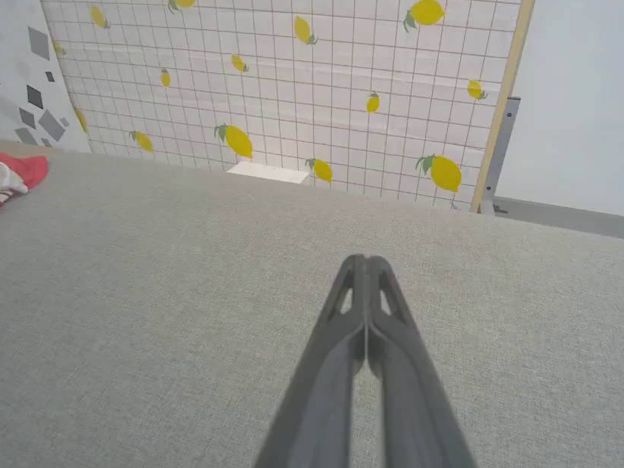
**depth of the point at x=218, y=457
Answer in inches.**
8.8 in

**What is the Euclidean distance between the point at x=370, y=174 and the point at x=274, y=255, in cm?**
68.3 cm

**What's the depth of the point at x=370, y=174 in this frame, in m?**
0.996 m

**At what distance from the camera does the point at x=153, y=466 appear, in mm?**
222 mm

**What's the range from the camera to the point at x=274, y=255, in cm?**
36.7 cm

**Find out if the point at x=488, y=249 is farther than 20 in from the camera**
no

